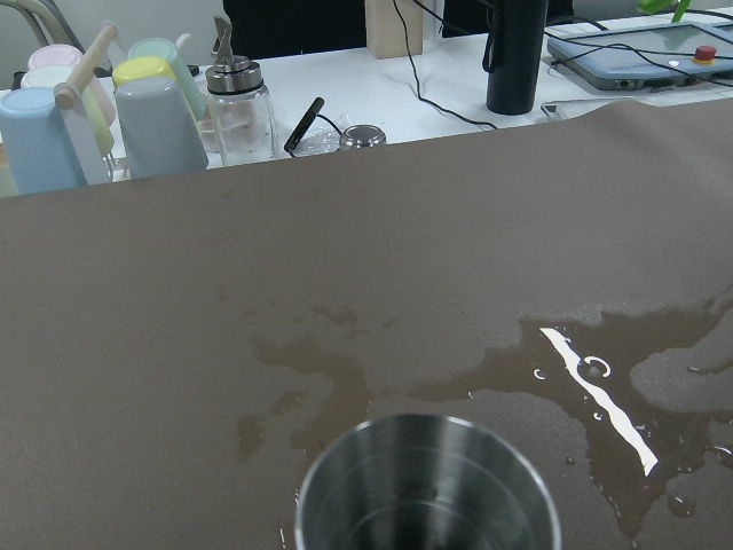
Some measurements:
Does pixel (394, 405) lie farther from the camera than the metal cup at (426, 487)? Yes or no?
yes
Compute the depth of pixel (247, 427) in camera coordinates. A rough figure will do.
about 255 millimetres
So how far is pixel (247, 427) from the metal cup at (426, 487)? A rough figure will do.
about 94 millimetres
